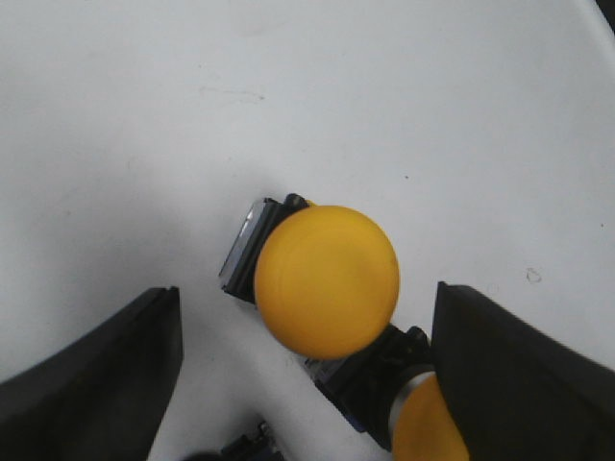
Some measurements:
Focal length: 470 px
### The yellow button at x=328, y=269 width?
a: 4 cm
b: 8 cm
a

### The yellow button at x=328, y=269 is how far from the camera?
a: 24 cm
b: 50 cm
c: 12 cm
c

